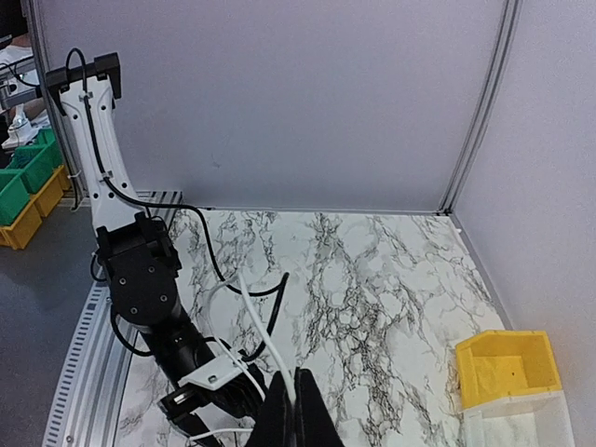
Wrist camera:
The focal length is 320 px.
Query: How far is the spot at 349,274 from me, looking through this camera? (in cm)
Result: Approximately 62.9 centimeters.
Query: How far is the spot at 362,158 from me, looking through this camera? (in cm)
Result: Approximately 76.2 centimeters.
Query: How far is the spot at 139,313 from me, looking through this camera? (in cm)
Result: Approximately 22.8 centimeters.
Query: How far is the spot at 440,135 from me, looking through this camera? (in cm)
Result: Approximately 71.9 centimeters.
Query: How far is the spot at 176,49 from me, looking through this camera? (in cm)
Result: Approximately 57.2 centimeters.
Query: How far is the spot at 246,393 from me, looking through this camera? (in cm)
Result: Approximately 21.8 centimeters.
